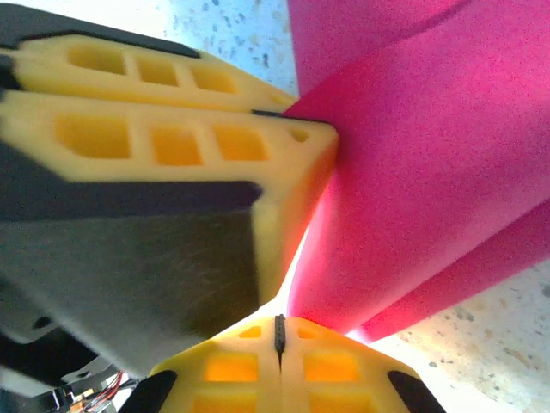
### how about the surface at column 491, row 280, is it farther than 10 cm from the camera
Nope.

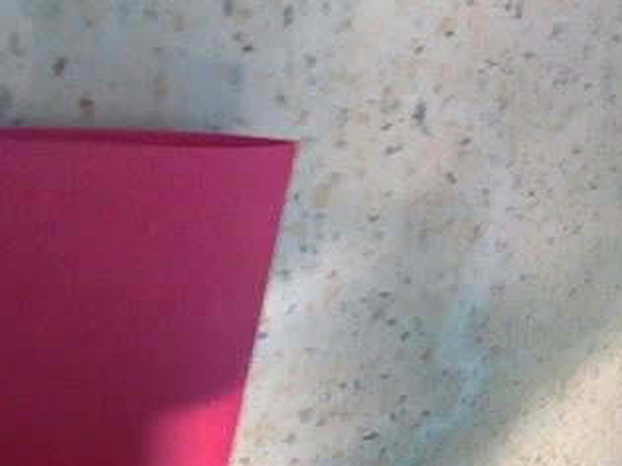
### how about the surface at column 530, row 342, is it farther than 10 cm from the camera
Yep.

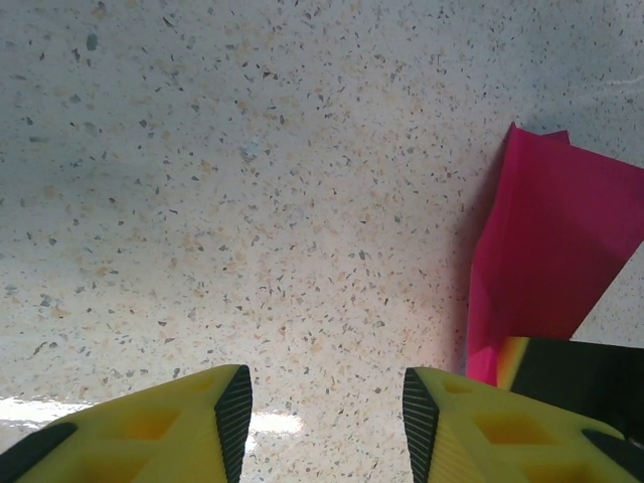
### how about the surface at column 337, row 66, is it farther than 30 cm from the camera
Nope.

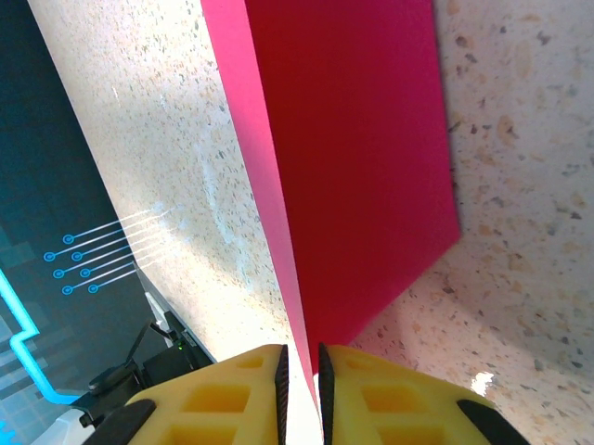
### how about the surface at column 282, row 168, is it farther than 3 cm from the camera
Yep.

